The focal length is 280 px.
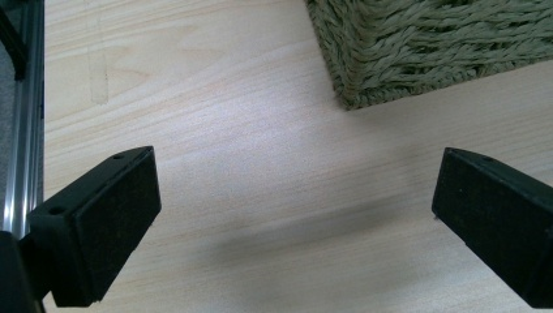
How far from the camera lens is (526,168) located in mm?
113

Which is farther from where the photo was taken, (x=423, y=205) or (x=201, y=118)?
(x=201, y=118)

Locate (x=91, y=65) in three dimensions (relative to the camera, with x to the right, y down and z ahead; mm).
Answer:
(-99, -49, 151)

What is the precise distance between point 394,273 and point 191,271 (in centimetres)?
8.0

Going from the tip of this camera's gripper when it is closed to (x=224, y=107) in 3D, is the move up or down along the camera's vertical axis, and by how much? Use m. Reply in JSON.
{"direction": "up", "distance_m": 0.025}

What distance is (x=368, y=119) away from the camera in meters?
0.126

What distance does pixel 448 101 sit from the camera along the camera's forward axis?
124 mm

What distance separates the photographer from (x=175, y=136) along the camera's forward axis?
13.3 centimetres

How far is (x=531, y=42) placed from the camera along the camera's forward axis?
0.356 ft

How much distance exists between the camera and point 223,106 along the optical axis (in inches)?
5.29

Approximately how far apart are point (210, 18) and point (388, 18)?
0.339ft

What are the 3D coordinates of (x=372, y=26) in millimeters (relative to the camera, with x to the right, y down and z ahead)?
(28, -38, 82)

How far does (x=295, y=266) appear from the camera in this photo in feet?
0.367

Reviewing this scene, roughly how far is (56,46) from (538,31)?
0.227 metres

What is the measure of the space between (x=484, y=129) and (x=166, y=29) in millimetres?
162

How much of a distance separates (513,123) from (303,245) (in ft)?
0.336

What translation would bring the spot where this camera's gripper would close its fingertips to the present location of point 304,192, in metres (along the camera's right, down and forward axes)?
(0.002, 0.013, 0.008)

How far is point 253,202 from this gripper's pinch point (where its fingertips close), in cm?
2.8

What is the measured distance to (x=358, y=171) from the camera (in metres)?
0.120

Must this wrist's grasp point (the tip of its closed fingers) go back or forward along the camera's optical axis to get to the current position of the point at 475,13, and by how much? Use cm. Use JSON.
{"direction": "back", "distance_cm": 2.5}

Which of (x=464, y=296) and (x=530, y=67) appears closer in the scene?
(x=464, y=296)

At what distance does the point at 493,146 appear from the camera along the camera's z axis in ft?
0.382

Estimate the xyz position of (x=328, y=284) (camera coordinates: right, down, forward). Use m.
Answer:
(0.020, 0.049, 0.109)

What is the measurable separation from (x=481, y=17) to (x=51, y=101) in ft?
0.634
